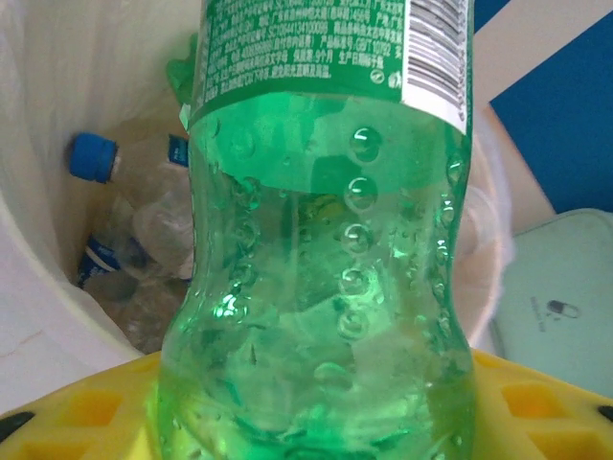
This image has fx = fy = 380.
| point (358, 313) vs point (589, 365) nearer | point (358, 313) |
| depth offset point (480, 285) relative to point (429, 93) | 5.7 inches |
| point (504, 247) distance to camera | 8.7 inches |
